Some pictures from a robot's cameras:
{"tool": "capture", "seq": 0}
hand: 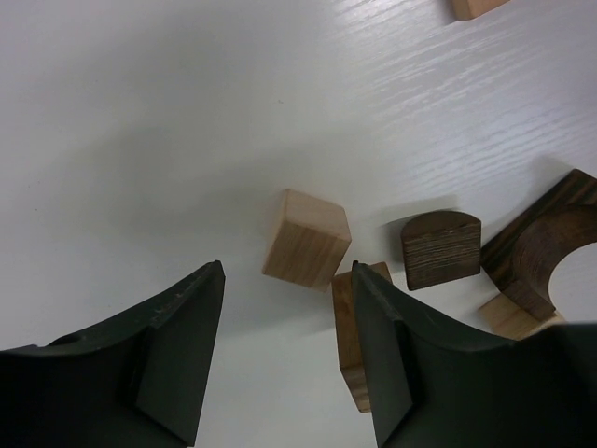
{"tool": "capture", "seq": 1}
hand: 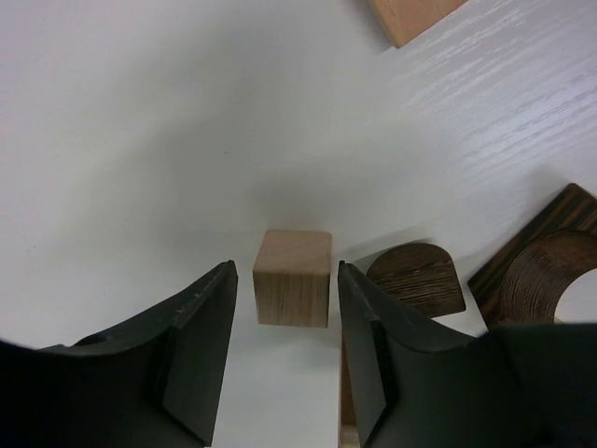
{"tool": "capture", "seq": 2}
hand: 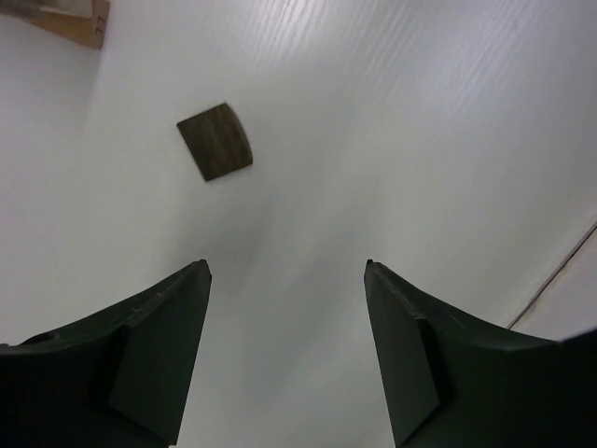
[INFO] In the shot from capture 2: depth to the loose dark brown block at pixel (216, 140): 196 mm
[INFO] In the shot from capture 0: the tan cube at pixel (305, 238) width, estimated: 31 mm
